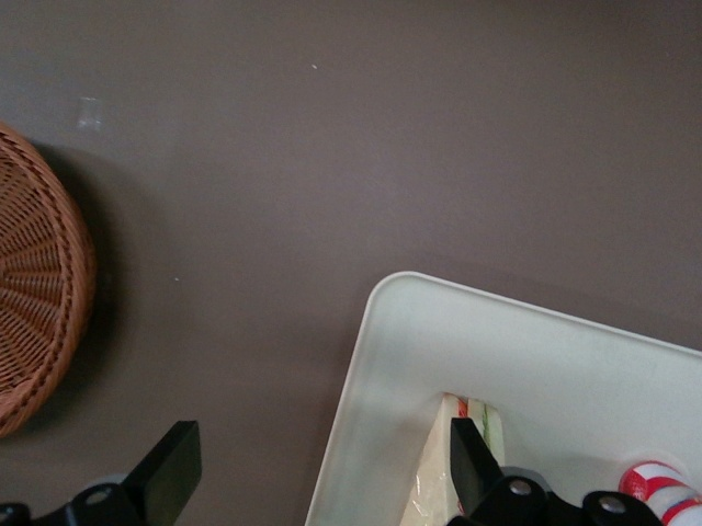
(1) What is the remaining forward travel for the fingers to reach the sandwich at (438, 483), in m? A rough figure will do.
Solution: 0.15 metres.
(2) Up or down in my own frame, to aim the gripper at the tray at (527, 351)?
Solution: Down.
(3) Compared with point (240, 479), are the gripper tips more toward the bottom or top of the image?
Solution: Top.
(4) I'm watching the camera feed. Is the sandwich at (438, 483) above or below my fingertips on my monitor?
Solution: Below.
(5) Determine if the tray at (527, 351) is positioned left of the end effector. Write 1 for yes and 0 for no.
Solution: 0
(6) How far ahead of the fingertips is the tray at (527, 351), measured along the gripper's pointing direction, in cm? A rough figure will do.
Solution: 17 centimetres.
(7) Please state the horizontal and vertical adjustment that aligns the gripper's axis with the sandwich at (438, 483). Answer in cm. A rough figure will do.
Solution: Right: 8 centimetres; down: 15 centimetres.
